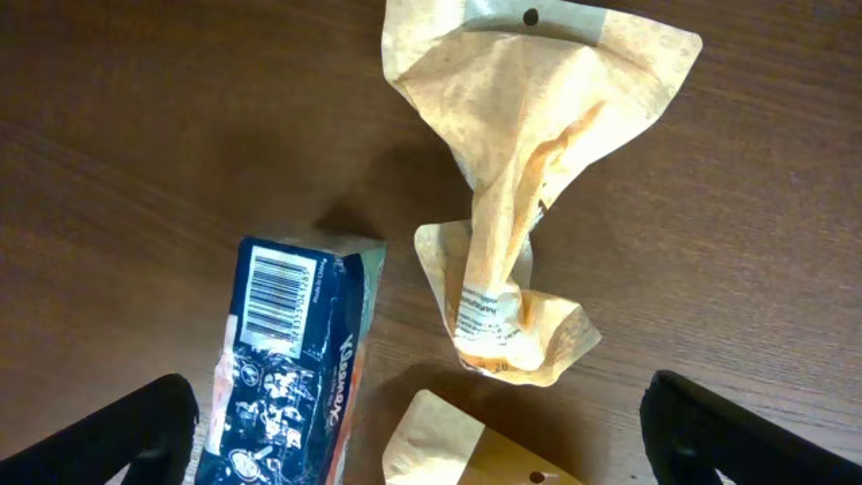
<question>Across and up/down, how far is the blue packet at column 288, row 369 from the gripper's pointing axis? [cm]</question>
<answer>6.4 centimeters left and 6.5 centimeters down</answer>
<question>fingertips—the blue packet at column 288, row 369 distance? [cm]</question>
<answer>12.2 centimeters</answer>
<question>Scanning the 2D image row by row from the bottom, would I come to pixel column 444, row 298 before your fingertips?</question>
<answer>nope</answer>
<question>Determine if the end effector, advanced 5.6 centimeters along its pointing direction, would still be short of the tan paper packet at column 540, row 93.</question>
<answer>yep</answer>
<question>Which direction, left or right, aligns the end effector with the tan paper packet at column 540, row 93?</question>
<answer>right</answer>
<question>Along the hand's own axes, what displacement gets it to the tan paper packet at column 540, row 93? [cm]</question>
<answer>4.9 centimeters right, 4.7 centimeters up and 13.3 centimeters forward</answer>
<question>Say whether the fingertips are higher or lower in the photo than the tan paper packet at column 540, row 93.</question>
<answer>lower</answer>
